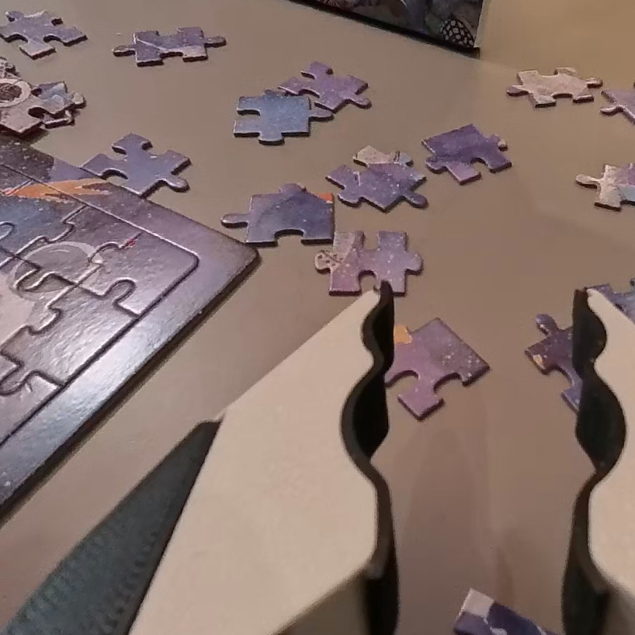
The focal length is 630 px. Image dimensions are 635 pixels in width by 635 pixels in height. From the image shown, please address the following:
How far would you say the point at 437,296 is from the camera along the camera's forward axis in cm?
22.4

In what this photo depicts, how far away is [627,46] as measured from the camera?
0.314 m

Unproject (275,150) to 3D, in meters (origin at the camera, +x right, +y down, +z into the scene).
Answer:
(-0.011, -0.071, 0.286)

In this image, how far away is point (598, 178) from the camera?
0.252m

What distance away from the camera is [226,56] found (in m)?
0.334

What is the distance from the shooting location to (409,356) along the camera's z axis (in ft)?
0.683

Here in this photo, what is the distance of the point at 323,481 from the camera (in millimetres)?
84

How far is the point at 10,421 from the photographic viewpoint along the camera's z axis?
215 mm

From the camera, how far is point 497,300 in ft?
0.721

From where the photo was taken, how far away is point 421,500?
0.178 m
